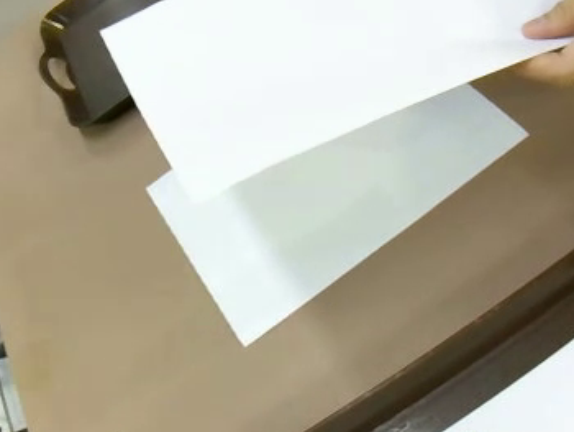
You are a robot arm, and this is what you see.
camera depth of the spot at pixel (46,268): 58.2 centimetres.
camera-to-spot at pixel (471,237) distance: 45.3 centimetres.
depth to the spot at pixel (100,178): 61.8 centimetres.
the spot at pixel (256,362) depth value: 45.9 centimetres.
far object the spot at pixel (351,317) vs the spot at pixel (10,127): The spot at pixel (10,127).
